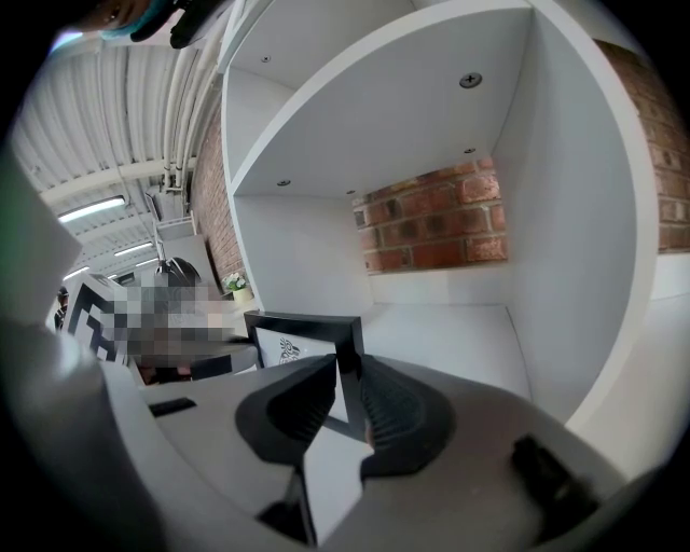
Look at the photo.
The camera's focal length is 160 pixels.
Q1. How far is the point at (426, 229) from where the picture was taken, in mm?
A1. 328 mm.

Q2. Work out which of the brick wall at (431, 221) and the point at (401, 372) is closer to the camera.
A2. The point at (401, 372).

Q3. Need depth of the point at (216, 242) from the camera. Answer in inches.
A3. 54.9 in.

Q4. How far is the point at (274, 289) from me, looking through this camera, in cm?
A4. 18.6 cm.

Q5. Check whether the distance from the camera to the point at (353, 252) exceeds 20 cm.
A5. Yes.

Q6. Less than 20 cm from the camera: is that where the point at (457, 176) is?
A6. No.

